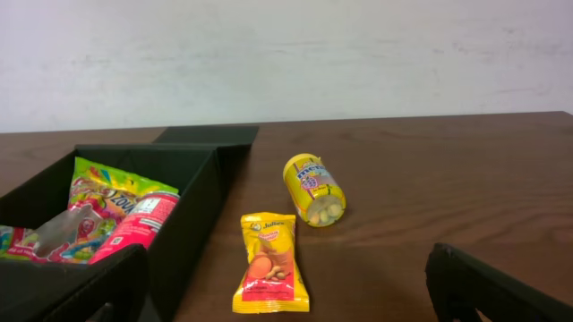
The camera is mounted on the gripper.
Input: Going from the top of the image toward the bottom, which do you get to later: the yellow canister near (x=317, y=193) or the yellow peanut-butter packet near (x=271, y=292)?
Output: the yellow peanut-butter packet
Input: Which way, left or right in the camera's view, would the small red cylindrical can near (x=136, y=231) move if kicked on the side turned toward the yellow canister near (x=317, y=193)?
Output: left
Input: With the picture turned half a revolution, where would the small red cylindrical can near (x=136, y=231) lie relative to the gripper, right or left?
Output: right
